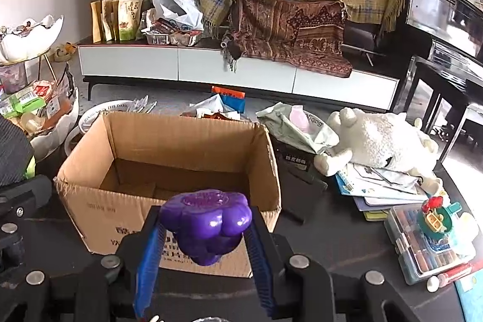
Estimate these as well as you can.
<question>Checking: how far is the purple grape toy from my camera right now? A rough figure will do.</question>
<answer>94 mm</answer>
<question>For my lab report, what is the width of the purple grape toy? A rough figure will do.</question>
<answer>34 mm</answer>
